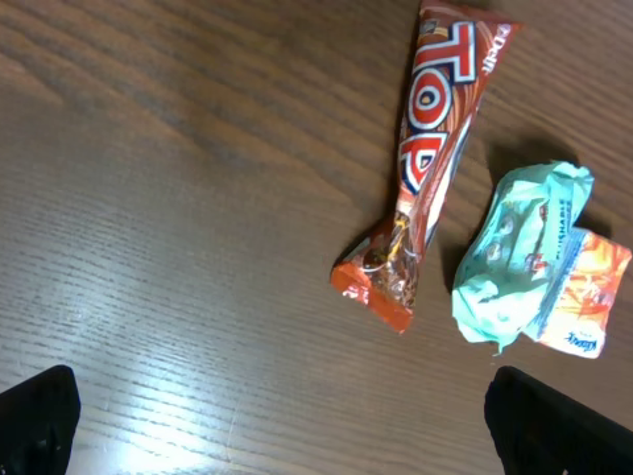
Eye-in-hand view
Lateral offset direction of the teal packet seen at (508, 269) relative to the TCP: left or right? right
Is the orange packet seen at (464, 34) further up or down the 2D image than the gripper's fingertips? up
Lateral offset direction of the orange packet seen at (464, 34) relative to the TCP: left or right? right
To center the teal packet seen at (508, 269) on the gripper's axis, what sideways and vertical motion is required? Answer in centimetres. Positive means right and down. 13.1, 5.2
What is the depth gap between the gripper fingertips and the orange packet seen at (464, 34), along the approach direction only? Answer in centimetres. 16.8
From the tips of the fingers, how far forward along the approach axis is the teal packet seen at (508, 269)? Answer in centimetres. 14.2
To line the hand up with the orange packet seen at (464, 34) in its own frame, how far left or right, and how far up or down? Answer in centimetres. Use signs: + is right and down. 9.3, -7.0
